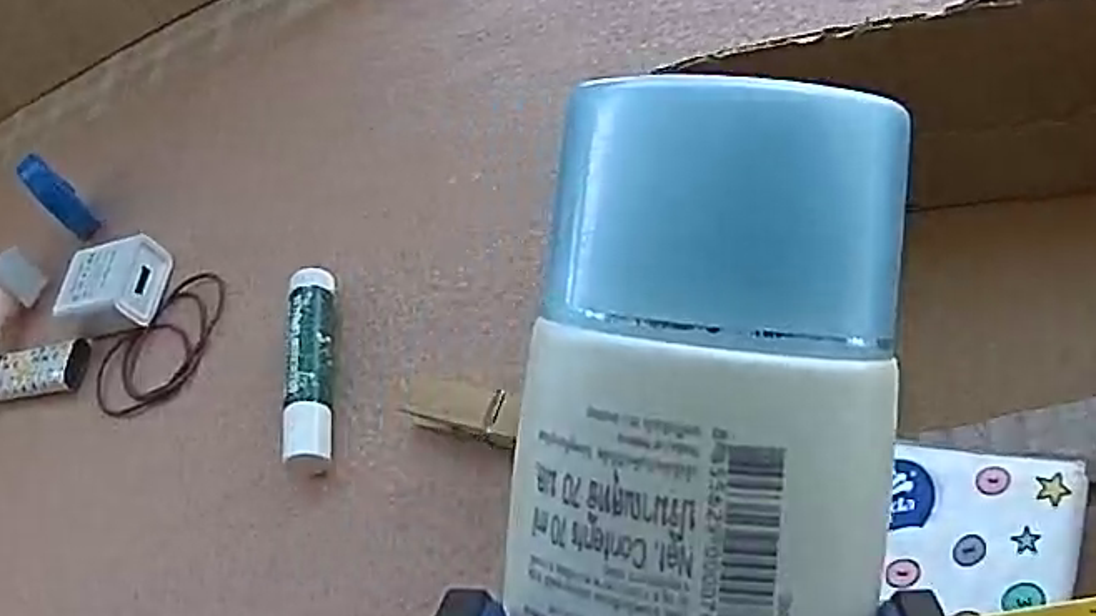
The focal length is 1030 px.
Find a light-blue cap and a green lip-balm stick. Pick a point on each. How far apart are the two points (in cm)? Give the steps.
Light-blue cap: at (728, 213), depth ≈ 10.9 cm
Green lip-balm stick: at (305, 388), depth ≈ 30.8 cm
Difference in the image plane ≈ 12.6 cm
Depth difference = 30.8 - 10.9 = 19.9 cm
Straight-line distance = sqrt(difference in the image plane^2 + depth difference^2) = sqrt(12.6^2 + 19.9^2) = 23.6 cm
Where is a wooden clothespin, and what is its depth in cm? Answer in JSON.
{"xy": [453, 410], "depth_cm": 28.3}
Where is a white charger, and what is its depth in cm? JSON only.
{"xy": [112, 277], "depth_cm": 36.5}
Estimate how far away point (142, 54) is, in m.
0.496
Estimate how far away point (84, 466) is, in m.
0.357
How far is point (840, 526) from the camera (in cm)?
11.1
